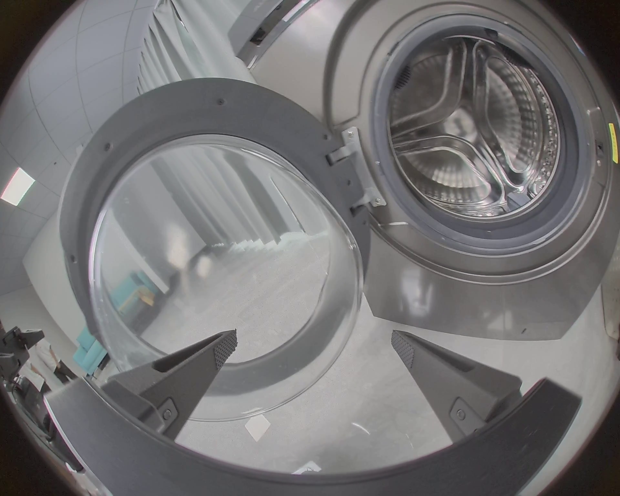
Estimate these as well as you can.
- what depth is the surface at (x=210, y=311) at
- About 1122 mm.
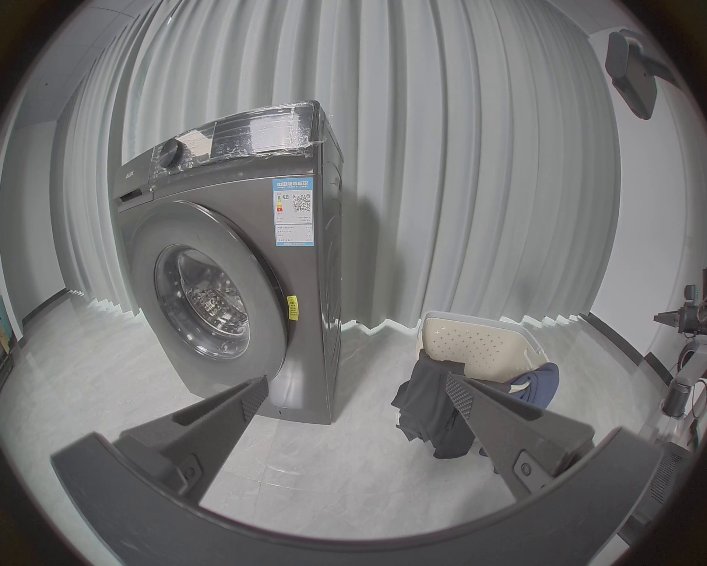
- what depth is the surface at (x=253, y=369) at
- About 396 mm.
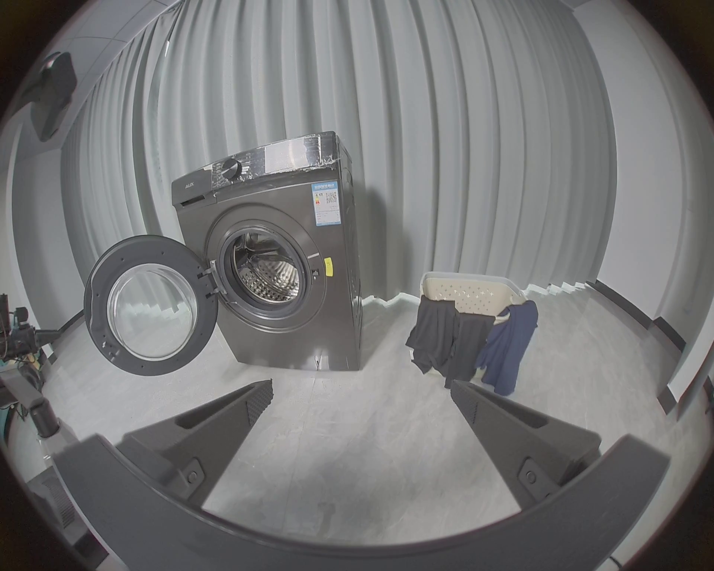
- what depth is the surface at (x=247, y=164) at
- About 431 mm.
